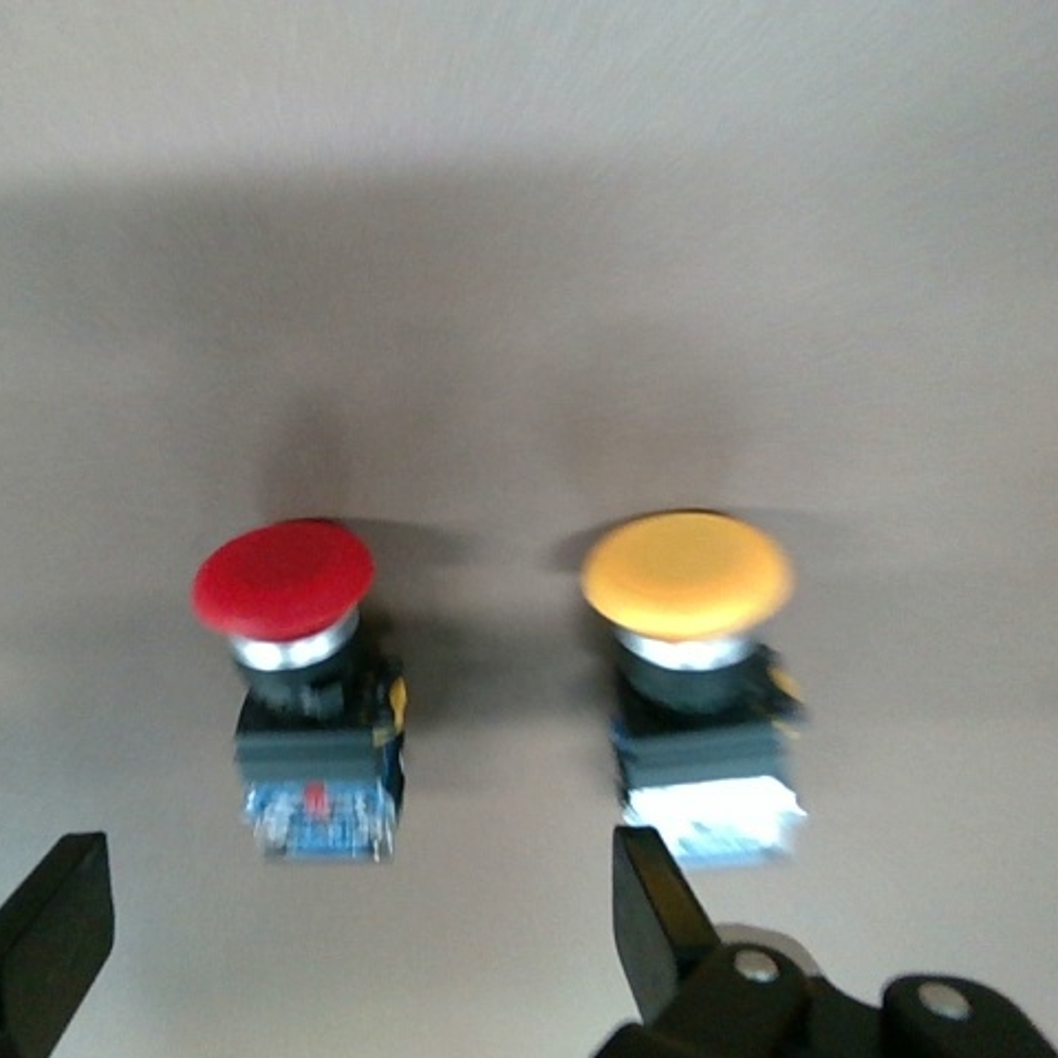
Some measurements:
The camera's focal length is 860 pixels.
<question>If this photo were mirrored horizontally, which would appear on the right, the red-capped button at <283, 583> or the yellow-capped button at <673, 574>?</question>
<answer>the red-capped button</answer>
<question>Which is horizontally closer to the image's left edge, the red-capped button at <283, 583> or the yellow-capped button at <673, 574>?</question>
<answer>the red-capped button</answer>
